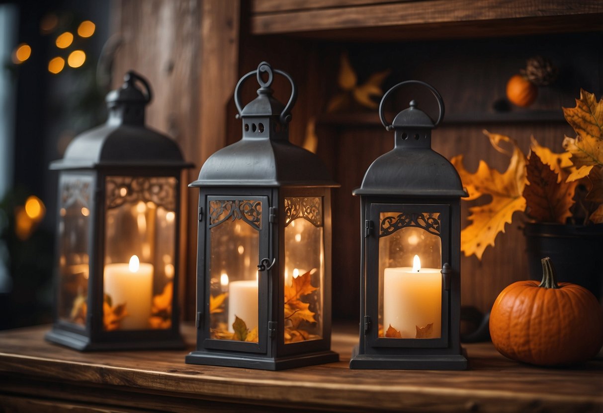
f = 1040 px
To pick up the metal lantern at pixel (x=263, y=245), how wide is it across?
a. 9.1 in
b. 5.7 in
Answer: b.
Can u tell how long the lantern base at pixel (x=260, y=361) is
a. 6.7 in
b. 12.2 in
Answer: a.
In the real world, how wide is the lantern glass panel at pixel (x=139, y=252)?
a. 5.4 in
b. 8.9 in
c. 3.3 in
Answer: c.
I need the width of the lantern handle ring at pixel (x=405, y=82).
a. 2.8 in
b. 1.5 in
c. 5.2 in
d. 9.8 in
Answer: a.
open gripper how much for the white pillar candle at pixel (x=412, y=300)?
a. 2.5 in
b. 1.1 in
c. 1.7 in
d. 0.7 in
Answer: a.
